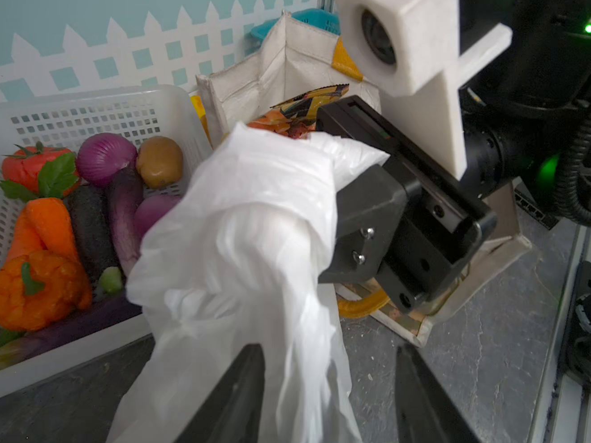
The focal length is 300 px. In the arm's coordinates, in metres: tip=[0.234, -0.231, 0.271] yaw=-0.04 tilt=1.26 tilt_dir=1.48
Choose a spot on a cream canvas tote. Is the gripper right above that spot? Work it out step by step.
Cream canvas tote: pixel (295, 58)
Spot straight below the gripper: (324, 365)
Offset right in the image: about -0.025 m
Offset up in the image: about 0.325 m
Image right, in the arm's axes = (cos(yaw), sin(yaw)) = (cos(-0.04), sin(-0.04)) = (0.999, -0.040)
Image up, in the arm's axes = (-sin(yaw), cos(yaw)) = (0.040, 0.999)
Move = offset right * image right + offset up * image up = -0.025 * (0.999, -0.040) + 0.325 * (0.040, 0.999) = (-0.012, 0.326) m
New position = tip + move = (0.234, -0.231) + (-0.012, 0.326) = (0.222, 0.095) m
Distance to move = sqrt((-0.012)^2 + 0.326^2) = 0.326 m
Lined up (within 0.02 m)? 0.326 >= 0.02, so no
